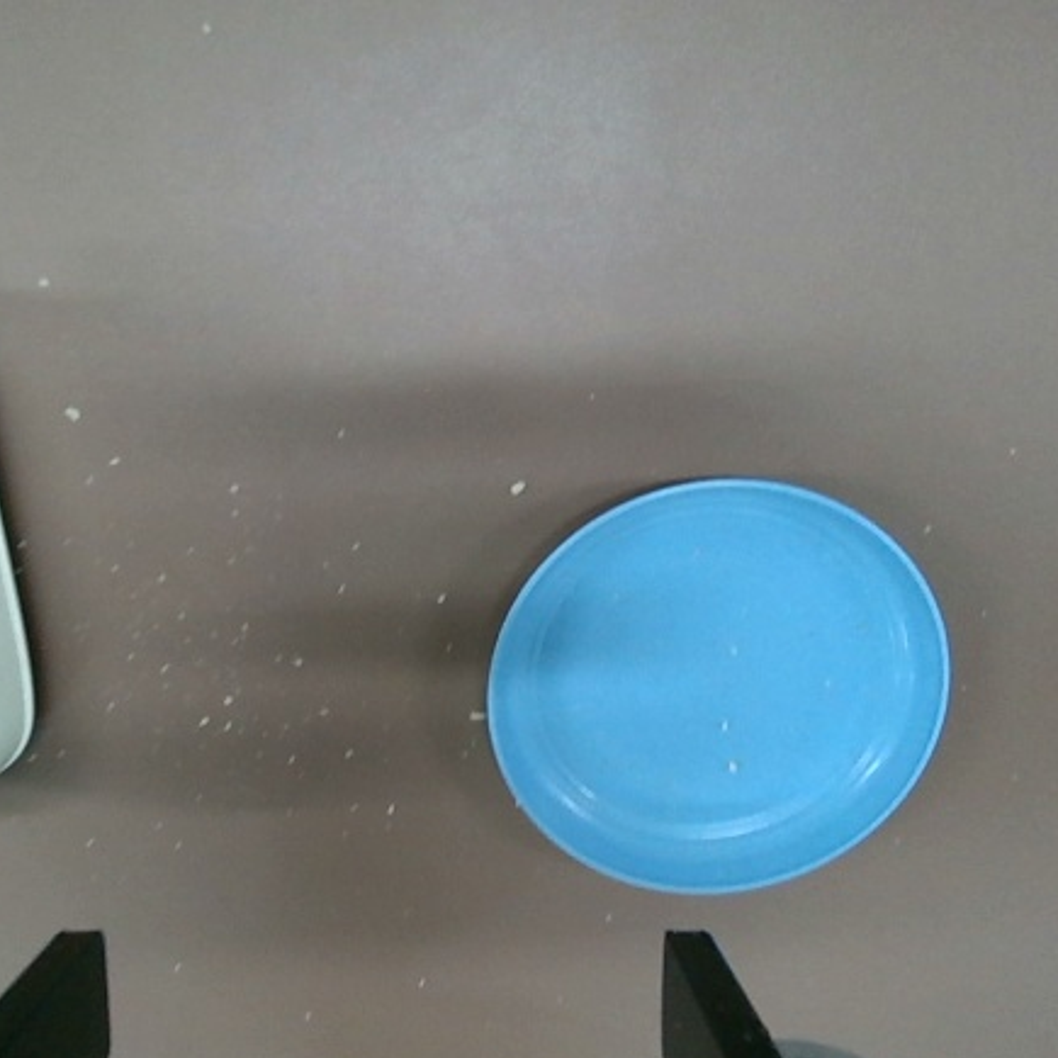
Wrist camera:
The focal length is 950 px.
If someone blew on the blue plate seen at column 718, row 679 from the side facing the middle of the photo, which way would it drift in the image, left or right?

right

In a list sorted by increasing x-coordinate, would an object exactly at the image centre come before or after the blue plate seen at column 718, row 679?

before

